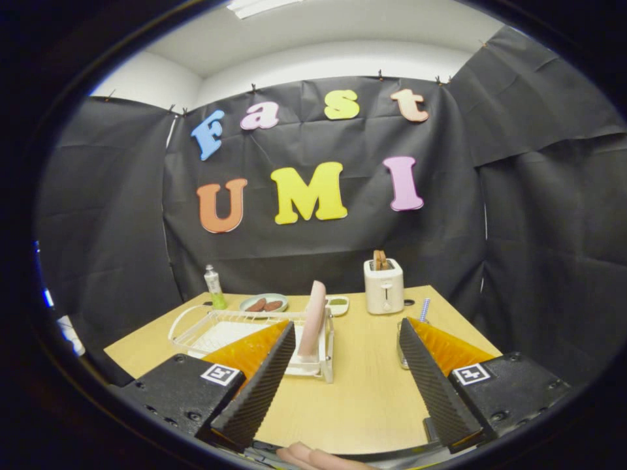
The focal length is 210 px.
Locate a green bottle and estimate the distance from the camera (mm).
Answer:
(214, 287), 761 mm

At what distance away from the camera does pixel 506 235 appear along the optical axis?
644 mm

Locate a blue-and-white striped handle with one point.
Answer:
(424,309)

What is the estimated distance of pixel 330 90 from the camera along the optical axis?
92.1 centimetres

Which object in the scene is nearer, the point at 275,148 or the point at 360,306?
the point at 360,306

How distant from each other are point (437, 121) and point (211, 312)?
143.5 cm

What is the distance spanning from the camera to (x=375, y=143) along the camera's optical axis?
0.92 metres

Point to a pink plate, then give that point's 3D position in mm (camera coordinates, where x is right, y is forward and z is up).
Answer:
(315,316), at (-1, 363, -173)

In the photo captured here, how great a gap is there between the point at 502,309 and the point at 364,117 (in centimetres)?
132.9

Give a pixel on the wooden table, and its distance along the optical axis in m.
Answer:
(360,385), 0.302 m

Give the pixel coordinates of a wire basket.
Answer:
(401,349)

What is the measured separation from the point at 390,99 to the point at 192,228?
4.516 ft

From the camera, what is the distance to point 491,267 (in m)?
0.76

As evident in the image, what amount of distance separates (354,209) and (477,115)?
901mm

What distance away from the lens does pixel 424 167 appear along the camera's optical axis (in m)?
0.87

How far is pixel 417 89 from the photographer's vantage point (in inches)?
33.23

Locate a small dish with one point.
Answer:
[337,303]

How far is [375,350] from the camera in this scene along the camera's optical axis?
0.43 m

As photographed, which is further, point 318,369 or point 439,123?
point 439,123

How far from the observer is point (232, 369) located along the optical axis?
68 mm

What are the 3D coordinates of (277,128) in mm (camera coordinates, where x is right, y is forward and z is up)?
(-219, 975, 646)

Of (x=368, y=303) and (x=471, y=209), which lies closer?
(x=368, y=303)

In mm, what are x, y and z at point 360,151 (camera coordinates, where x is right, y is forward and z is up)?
(215, 934, 468)
